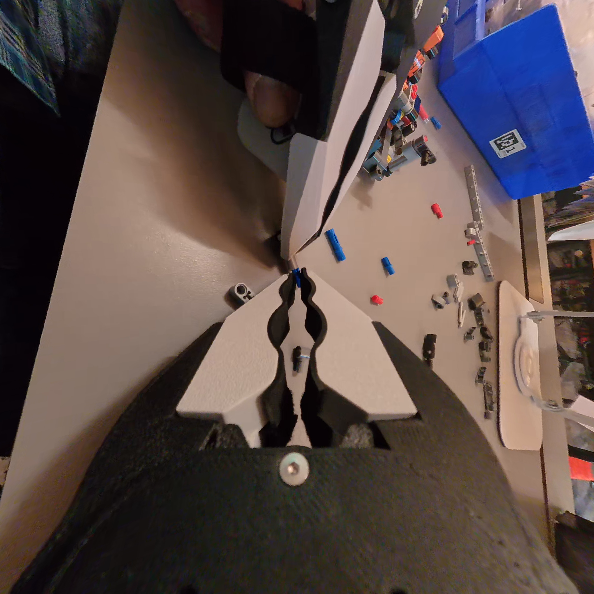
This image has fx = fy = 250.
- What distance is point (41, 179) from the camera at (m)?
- Maybe 0.105 m.
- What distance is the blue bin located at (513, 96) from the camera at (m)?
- Maybe 0.291 m.
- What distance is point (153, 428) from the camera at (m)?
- Maybe 0.060 m.
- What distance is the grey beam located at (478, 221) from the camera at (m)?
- Maybe 0.331 m.
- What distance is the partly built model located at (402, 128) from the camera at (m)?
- Maybe 0.220 m.
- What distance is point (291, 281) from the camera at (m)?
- Maybe 0.123 m.
